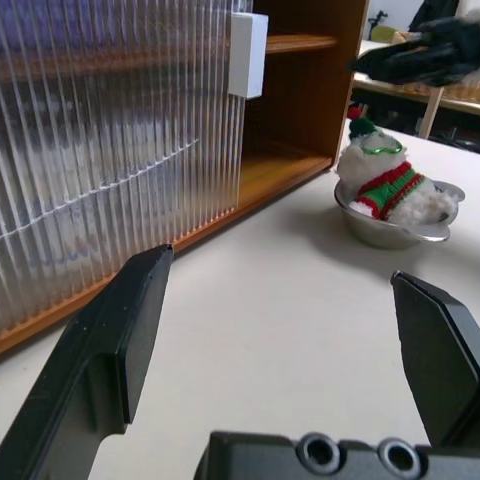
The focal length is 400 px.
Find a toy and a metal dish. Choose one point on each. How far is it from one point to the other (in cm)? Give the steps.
Toy: pixel (394, 194), depth ≈ 37.6 cm
Metal dish: pixel (378, 234), depth ≈ 37.2 cm
Offset across the image ≈ 4.2 cm
Depth offset = 37.6 - 37.2 = 0.4 cm
Distance = √(offset across the image² + depth offset²) = √(4.2² + 0.4²) = 4.2 cm
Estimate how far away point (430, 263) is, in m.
0.376
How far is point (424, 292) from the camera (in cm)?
9.4
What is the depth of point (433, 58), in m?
0.356
